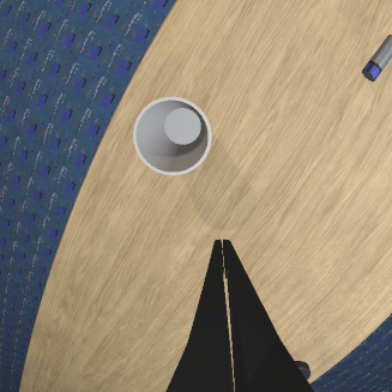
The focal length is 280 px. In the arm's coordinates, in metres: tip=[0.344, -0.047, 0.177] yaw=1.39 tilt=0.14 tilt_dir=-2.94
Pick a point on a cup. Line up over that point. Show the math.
Cup: at (172, 135)
Going straight down, the gripper lands at: (217, 147)
Offset right in the image: about -0.055 m
Offset up in the image: about 0.014 m
Image right, in the arm's axes = (cos(yaw), sin(yaw)) = (cos(1.39), sin(1.39)) = (0.180, 0.984)
Image up, in the arm's axes = (-sin(yaw), cos(yaw)) = (-0.984, 0.180)
Move = offset right * image right + offset up * image up = -0.055 * (0.180, 0.984) + 0.014 * (-0.984, 0.180) = (-0.024, -0.052) m
Target = tip + move = (0.344, -0.047) + (-0.024, -0.052) = (0.320, -0.099) m
Length of the move = sqrt((-0.024)^2 + (-0.052)^2) = 0.057 m
Lined up already (within 0.02 m)? 0.057 >= 0.02, so no
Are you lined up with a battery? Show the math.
Battery: at (381, 58)
Going straight down, the gripper lands at: (217, 147)
Offset right in the image: about 0.205 m
Offset up in the image: about 0.124 m
Image right, in the arm's axes = (cos(yaw), sin(yaw)) = (cos(1.39), sin(1.39)) = (0.180, 0.984)
Image up, in the arm's axes = (-sin(yaw), cos(yaw)) = (-0.984, 0.180)
Move = offset right * image right + offset up * image up = 0.205 * (0.180, 0.984) + 0.124 * (-0.984, 0.180) = (-0.085, 0.224) m
Target = tip + move = (0.344, -0.047) + (-0.085, 0.224) = (0.259, 0.177) m
Length of the move = sqrt((-0.085)^2 + 0.224^2) = 0.240 m
Lined up (within 0.02 m)? 0.240 >= 0.02, so no
